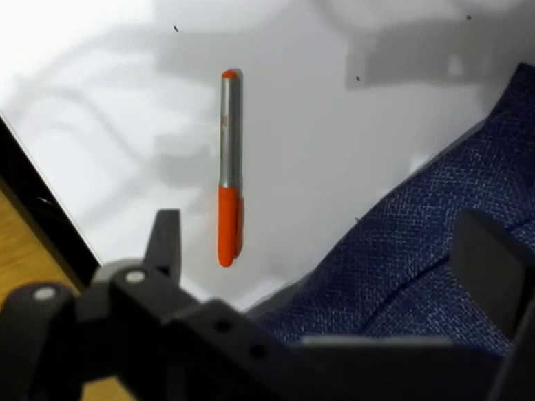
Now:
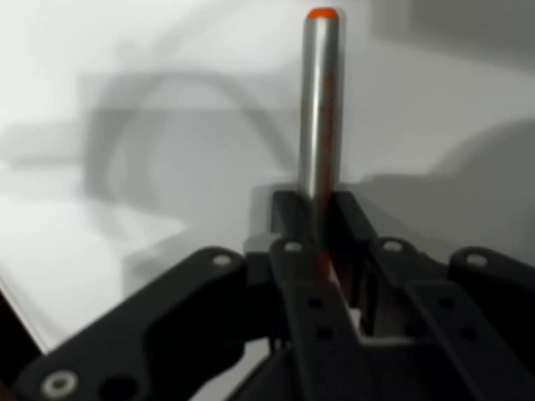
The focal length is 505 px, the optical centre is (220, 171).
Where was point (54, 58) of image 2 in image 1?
[84, 88]
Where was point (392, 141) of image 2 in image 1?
[255, 132]
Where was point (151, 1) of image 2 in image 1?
[132, 62]
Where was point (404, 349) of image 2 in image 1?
on the gripper
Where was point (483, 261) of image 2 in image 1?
on the gripper
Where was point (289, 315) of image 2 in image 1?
on the gripper
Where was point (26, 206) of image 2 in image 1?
[69, 159]
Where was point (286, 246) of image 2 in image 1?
on the gripper
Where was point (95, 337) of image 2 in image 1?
on the gripper
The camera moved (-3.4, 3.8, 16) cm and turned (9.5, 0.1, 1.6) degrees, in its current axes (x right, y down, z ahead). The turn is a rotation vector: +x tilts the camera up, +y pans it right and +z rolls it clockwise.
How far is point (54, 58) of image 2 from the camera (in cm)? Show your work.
Same point in image 1: (84, 88)
Lens distortion: small
Corrected for the turn = (84, 88) rotated by (-9.5, -0.1, -1.6) degrees = (84, 176)
Disparity in y = 176 − 58 = 118 px
Pixels from centre = 176 − 171 = 5 px
Depth = (focal length × move down − pixels from centre × move ahead) / disparity = (505 × 3.8 − 5 × 16) / 118 = (1919 − 80) / 118 = 1839 / 118 = 15.6 cm
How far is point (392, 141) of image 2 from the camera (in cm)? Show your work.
Same point in image 1: (255, 132)
Lens distortion: small
Corrected for the turn = (255, 132) rotated by (-9.5, -0.1, -1.6) degrees = (254, 215)
Disparity in x = 254 − 392 = -138 px
Pixels from centre = 254 − 220 = 34 px
Depth = (focal length × move right − pixels from centre × move ahead) / disparity = (505 × (-3.4) − 34 × 16) / (-138) = (-1717 − 544) / (-138) = -2261 / (-138) = 16.4 cm
